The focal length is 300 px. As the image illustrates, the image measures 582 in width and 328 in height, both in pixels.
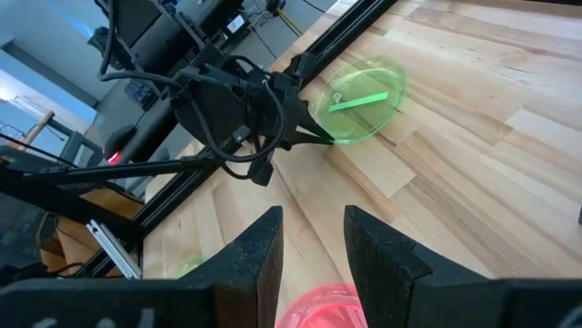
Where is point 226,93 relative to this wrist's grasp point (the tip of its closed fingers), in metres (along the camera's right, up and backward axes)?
(-0.069, 0.088, -0.169)

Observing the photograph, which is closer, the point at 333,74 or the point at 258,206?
the point at 258,206

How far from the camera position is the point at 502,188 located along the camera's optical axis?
0.269 m

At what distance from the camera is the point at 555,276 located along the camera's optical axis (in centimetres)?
21.7

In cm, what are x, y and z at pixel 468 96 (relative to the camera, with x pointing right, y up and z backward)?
(21.1, 8.3, -34.2)

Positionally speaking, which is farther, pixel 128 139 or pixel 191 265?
pixel 128 139

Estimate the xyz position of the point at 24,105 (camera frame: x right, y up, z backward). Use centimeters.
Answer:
(-359.4, 83.6, -395.5)

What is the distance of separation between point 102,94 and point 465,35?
577.4 cm

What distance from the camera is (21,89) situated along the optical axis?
4074 millimetres

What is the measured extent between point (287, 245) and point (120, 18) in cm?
33.1

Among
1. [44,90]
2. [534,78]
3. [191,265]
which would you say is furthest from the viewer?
[44,90]

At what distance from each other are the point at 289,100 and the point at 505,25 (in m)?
0.290

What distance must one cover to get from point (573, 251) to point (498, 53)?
242mm

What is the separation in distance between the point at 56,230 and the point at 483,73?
1.183 metres

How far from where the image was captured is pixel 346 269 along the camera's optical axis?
1.043 feet

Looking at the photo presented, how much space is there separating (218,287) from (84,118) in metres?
5.508

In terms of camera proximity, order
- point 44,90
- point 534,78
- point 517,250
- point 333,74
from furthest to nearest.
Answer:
1. point 44,90
2. point 333,74
3. point 534,78
4. point 517,250

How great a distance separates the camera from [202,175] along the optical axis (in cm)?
58.9

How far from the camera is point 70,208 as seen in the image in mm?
525

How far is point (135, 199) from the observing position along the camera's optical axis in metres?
0.867

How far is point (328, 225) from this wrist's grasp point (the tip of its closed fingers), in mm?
261

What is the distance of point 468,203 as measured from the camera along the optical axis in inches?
10.99

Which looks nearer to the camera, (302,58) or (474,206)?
(474,206)

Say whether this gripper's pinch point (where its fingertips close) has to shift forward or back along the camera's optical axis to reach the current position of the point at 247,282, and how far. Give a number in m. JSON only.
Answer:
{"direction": "back", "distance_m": 0.054}

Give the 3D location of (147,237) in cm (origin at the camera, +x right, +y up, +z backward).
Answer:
(-29.6, -14.7, -61.4)

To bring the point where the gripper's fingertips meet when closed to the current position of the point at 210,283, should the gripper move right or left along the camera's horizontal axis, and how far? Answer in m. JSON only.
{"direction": "left", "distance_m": 0.020}

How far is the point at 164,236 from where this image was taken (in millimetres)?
577
